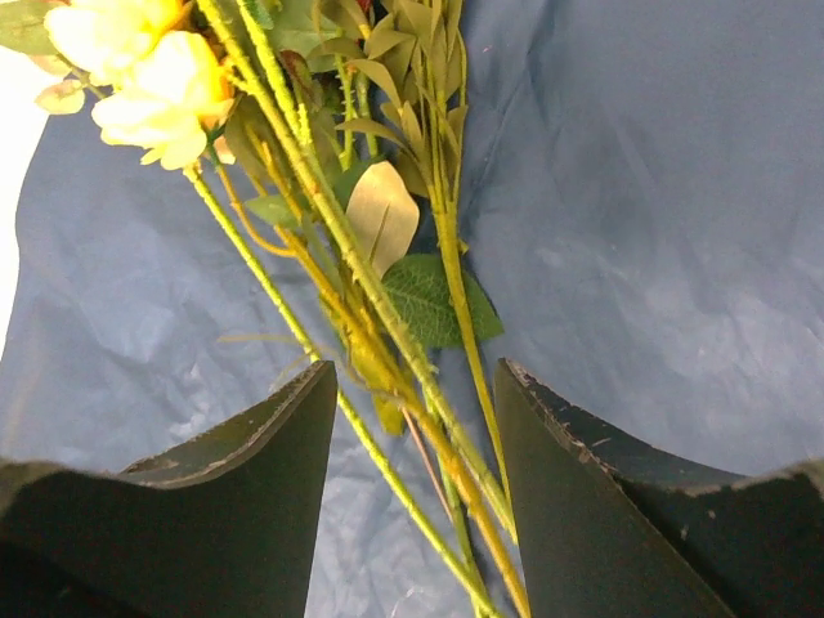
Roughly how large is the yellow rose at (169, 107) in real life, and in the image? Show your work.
Physical span ≈ 4.8 cm
Opposite edges: (133, 144), (216, 61)
Span in pixels = √((216 - 133)² + (144 - 61)²) = 117 px
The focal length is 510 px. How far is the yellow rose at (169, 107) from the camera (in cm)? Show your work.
Depth = focal length · physical span / span in pixels = 510 · 4.8 / 117 = 20.9 cm
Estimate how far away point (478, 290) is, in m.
0.205
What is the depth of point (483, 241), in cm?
20.8
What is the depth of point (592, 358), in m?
0.194
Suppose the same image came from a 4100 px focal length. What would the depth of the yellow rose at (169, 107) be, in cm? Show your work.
Depth = focal length · physical span / span in pixels = 4100 · 4.8 / 117 = 168.2 cm
